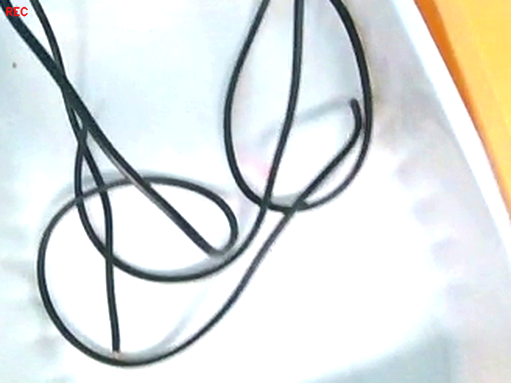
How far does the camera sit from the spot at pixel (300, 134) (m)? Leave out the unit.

0.240

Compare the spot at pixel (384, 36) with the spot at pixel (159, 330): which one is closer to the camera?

spot at pixel (384, 36)

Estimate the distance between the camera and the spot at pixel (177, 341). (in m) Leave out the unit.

0.231

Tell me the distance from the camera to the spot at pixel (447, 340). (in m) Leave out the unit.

0.220

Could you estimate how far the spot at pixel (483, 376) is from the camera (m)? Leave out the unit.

0.208

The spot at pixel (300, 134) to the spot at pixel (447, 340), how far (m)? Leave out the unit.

0.091

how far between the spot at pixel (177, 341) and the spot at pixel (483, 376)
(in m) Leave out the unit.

0.107

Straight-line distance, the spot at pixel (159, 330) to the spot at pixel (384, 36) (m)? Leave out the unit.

0.133

